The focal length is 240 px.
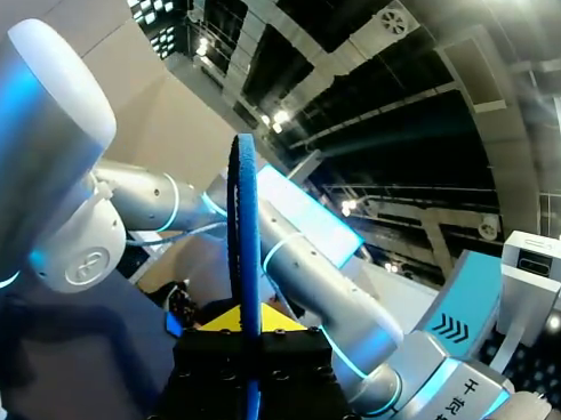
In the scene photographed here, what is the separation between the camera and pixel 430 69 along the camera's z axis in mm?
3856

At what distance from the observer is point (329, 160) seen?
8.825 m

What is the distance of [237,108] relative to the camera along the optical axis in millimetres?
9028

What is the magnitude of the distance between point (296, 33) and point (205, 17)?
3815mm

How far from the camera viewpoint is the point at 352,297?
33.9cm

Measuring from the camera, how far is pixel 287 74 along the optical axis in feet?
22.202

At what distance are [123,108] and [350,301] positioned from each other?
2.600 metres

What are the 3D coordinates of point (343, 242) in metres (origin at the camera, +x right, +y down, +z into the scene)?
(0.458, 0.234, 1.706)

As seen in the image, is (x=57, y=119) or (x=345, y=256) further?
(x=345, y=256)

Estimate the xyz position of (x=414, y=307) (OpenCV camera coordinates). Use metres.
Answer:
(1.493, 1.051, 2.209)

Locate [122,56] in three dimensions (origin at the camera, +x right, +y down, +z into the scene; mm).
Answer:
(-1457, -1495, 1593)

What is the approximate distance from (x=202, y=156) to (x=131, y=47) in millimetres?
1386

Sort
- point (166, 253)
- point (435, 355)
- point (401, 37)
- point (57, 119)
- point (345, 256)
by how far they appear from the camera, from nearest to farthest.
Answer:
point (57, 119) → point (435, 355) → point (345, 256) → point (166, 253) → point (401, 37)

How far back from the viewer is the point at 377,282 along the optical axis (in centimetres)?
282.5

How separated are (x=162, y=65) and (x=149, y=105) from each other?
1.570ft

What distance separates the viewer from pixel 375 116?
601.3 centimetres

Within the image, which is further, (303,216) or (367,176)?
(367,176)

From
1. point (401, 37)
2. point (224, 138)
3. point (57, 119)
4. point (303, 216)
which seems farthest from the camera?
point (401, 37)

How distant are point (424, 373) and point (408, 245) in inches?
359.26

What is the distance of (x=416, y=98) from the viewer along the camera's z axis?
4.696 meters

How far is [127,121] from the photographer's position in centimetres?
195.1

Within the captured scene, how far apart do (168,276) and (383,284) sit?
248.0cm

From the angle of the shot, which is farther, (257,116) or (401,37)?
(257,116)
